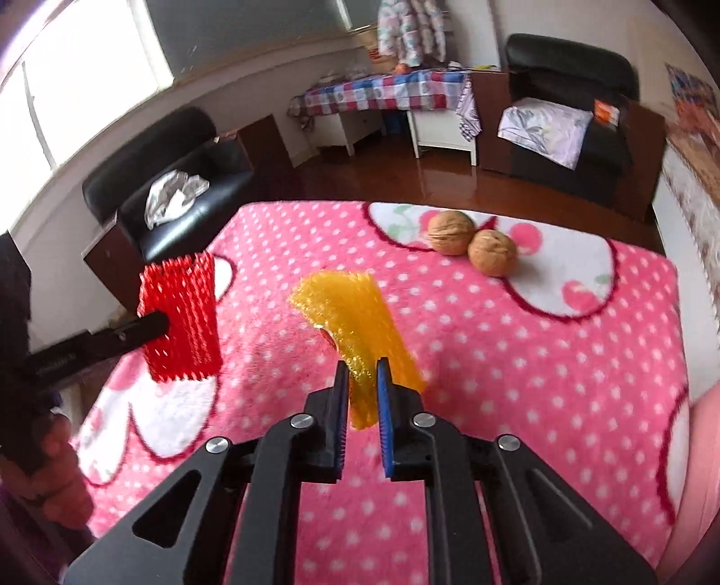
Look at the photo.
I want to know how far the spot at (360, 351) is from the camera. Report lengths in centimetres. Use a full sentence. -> The range from the camera to the spot at (360, 351) is 11.9cm.
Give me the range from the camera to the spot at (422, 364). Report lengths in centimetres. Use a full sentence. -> The distance between the camera and the spot at (422, 364) comes out to 16.6cm.
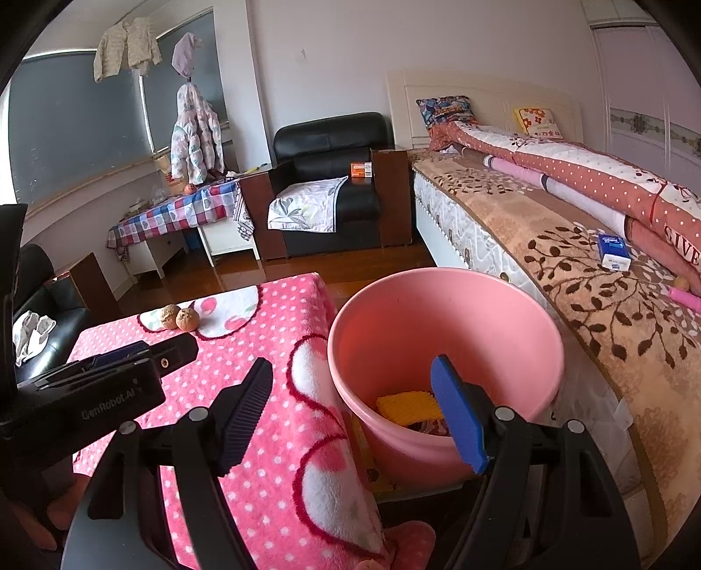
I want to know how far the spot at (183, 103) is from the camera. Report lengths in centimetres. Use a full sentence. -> The range from the camera to the spot at (183, 103) is 125.0cm.
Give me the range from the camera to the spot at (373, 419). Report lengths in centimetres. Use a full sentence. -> The distance between the camera and the spot at (373, 419) comes out to 16.8cm.
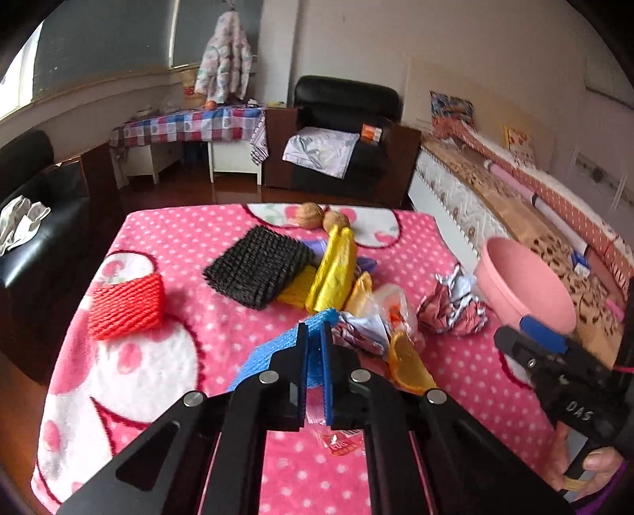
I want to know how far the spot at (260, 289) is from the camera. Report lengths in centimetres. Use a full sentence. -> The range from the camera to the spot at (260, 289) is 20.6cm.
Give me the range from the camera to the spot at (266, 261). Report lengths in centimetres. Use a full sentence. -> The distance between the camera and the spot at (266, 261) comes out to 23.9cm.
